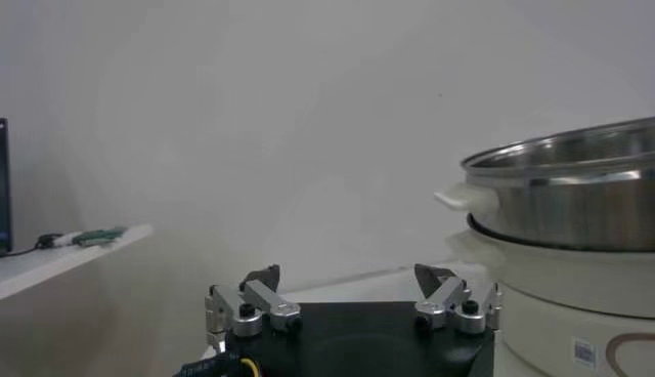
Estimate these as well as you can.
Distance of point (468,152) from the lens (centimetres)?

65.4 centimetres.

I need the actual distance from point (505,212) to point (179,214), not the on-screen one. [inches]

24.9 inches.

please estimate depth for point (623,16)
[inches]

23.3 inches.

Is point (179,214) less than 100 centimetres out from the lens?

Yes.

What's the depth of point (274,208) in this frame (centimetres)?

70.5 centimetres.

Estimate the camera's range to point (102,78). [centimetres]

68.6 centimetres.

